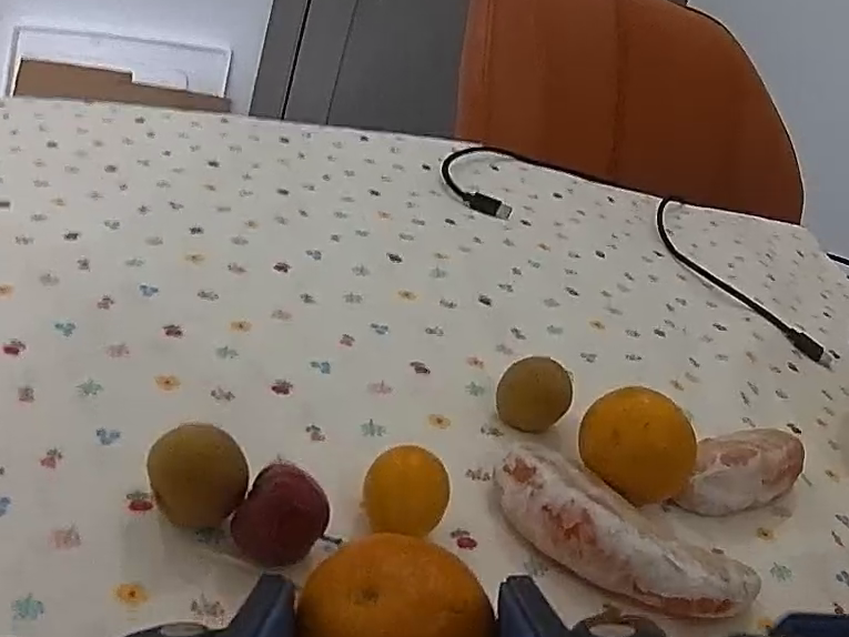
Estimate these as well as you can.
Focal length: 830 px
Taking max over x of the image's centre point and the small orange located at column 639, row 443, which would be picked, the object or the centre? Format: JSON
Answer:
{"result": "the object"}
Which way should the little brownish-green round fruit located at column 195, row 463 slide to get closer to the centre of the photo, left or right? Format: JSON
Answer:
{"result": "right"}
If only the left half of the picture were blacked out, would the little brownish-green round fruit located at column 195, row 463 be mostly blacked out too? Format: JSON
Answer:
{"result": "yes"}
